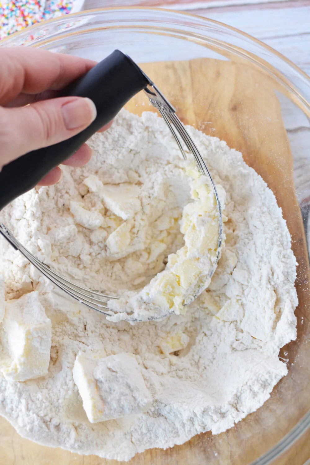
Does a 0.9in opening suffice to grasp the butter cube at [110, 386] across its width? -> no
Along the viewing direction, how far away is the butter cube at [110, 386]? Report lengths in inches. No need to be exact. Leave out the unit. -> 10
